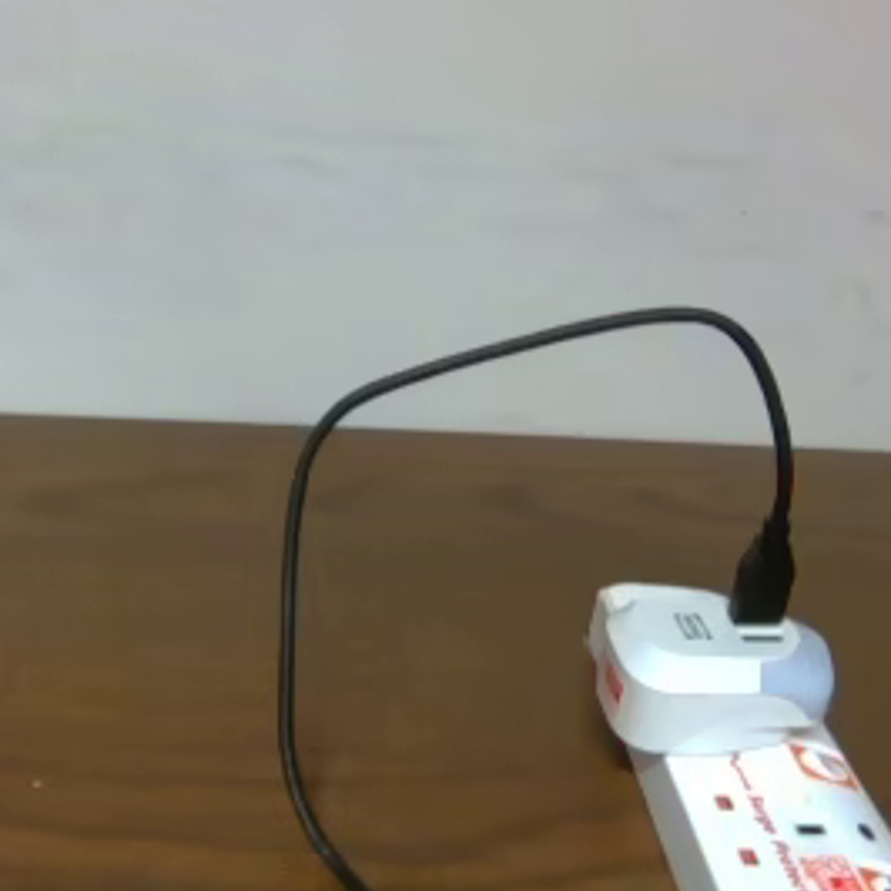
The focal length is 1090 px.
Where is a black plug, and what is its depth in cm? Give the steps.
Pixel: (762, 594)
Opposite edges: (754, 624), (777, 520)
Size in the image = √((777 - 754)² + (624 - 520)²) = 107 px
Real size ≈ 3.5 cm
Depth = focal length · real size / size in the image = 1090 · 3.5 / 107 = 35.7 cm
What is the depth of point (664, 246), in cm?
57.2
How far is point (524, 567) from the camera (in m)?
0.492
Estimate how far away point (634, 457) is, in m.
0.598
